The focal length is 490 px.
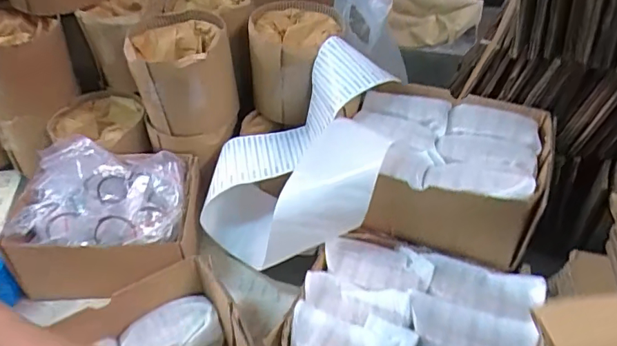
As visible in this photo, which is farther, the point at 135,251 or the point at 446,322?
the point at 135,251

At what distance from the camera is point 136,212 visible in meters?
0.513

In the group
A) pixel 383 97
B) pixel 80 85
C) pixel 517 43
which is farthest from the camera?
pixel 80 85

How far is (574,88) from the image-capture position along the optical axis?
489 mm

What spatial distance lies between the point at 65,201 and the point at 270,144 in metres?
0.240

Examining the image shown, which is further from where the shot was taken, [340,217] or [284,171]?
[284,171]

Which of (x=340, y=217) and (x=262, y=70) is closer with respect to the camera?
(x=340, y=217)

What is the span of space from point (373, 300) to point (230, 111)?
0.939ft

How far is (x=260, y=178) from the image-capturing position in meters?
0.532

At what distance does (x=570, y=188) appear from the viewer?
21.89 inches

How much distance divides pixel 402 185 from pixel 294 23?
0.302 m

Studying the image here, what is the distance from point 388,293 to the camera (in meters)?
0.454

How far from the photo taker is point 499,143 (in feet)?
1.598

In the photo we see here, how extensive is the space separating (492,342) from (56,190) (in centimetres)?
47.7

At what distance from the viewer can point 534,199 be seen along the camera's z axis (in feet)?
1.374

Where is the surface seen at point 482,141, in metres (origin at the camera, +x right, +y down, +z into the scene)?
(0.175, -0.032, 0.492)

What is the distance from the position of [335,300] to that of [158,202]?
0.735 feet

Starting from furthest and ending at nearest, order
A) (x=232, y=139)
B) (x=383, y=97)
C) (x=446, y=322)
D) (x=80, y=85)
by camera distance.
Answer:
(x=80, y=85), (x=232, y=139), (x=383, y=97), (x=446, y=322)

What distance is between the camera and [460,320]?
1.427 ft

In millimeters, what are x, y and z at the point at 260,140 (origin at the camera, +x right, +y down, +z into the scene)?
(-58, -39, 592)

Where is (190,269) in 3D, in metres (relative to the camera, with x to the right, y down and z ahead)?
(-0.119, 0.097, 0.490)

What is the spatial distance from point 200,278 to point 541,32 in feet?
1.346

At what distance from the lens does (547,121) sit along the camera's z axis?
0.507 meters
